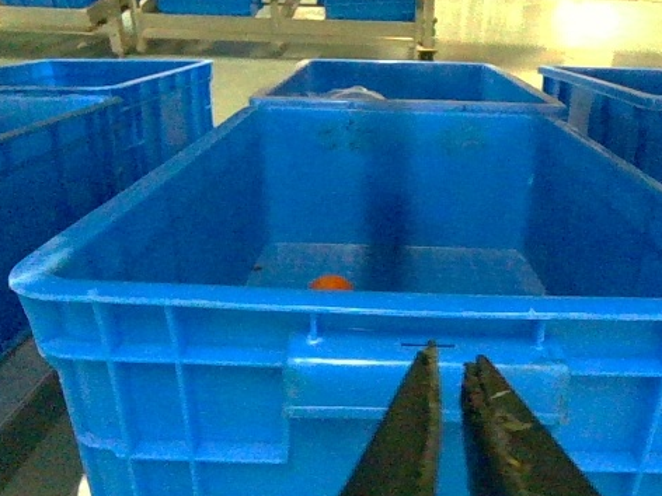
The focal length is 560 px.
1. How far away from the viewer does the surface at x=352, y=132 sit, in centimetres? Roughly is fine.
Approximately 59 centimetres.
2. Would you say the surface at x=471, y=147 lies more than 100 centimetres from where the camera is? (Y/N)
N.
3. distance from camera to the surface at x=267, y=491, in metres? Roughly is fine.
Approximately 0.25 metres.
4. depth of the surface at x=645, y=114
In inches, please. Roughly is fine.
Approximately 24 inches.
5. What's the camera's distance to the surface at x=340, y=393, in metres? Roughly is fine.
Approximately 0.21 metres.
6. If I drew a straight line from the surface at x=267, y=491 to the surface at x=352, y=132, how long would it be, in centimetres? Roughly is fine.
Approximately 41 centimetres.
